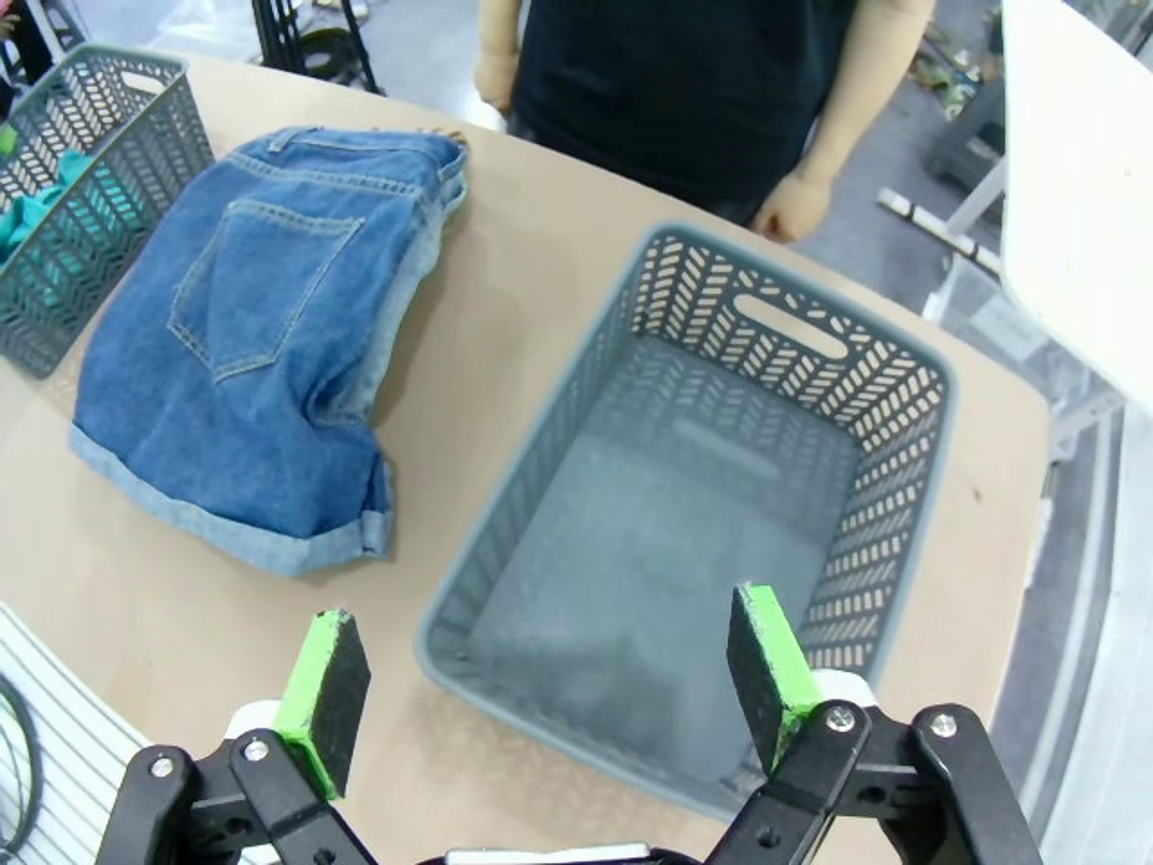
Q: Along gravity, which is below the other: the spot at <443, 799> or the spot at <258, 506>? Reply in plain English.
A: The spot at <443, 799> is lower.
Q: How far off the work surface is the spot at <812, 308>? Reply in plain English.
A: It's 11.3 cm up.
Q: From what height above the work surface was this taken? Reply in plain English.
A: It's 43.6 cm up.
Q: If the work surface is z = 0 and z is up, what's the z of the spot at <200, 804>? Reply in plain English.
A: It's 34.1 cm up.
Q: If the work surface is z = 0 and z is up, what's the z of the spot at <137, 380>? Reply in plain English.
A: It's 7.8 cm up.
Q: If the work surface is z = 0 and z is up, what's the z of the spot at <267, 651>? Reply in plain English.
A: It's 0.0 cm up.
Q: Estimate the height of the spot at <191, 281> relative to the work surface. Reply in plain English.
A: Its height is 9.5 cm.
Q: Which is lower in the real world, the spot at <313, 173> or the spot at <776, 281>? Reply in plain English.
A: The spot at <313, 173> is lower.
